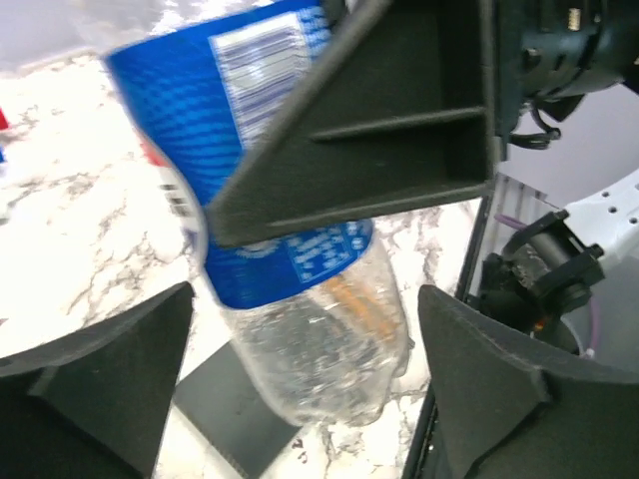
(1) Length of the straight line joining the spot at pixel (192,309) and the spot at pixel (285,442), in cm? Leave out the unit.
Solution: 21.5
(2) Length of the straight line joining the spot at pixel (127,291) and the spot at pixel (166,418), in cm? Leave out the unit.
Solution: 30.8
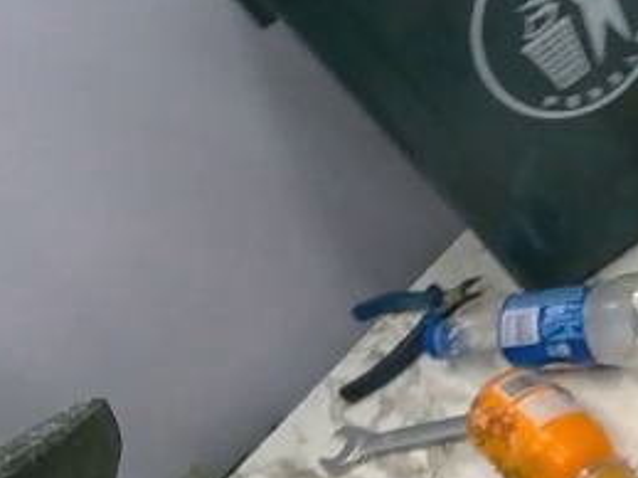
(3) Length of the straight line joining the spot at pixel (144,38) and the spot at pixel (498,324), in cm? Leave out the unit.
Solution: 36.7
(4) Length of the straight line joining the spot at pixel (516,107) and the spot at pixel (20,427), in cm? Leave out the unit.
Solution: 49.3
